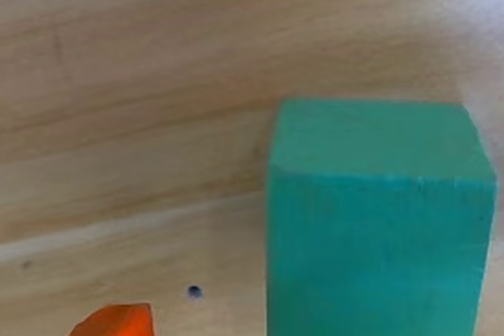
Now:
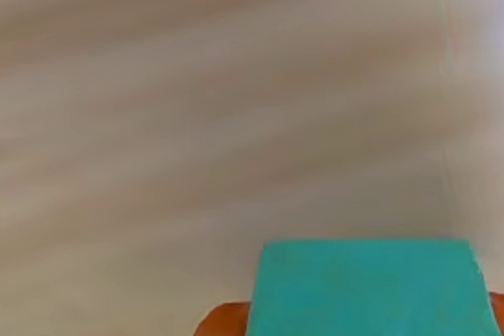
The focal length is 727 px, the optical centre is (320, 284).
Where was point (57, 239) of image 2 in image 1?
hidden
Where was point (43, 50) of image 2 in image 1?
[446, 78]
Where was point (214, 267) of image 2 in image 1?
out of view
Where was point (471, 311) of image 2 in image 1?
moved
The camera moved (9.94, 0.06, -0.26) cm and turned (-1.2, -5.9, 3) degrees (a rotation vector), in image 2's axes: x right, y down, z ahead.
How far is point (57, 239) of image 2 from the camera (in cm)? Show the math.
In image 1: hidden, so can't triangulate
Depth by eye ~ 17.9 cm
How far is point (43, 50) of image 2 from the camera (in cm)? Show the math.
In image 1: (446, 78)
Lens distortion: small
Corrected for the turn = (446, 78) rotated by (1.2, 5.9, -3) degrees = (514, 48)
Disparity in x = 514 - 43 = 471 px
Pixels from centre = 514 - 320 = 194 px
Depth = (focal length * move right - pixels from centre * move ahead) / disparity = (727 * 9.94 - 194 * (-0.26)) / 471 = (7226.38 - (-50.44)) / 471 = 7276.82 / 471 = 15.4 cm
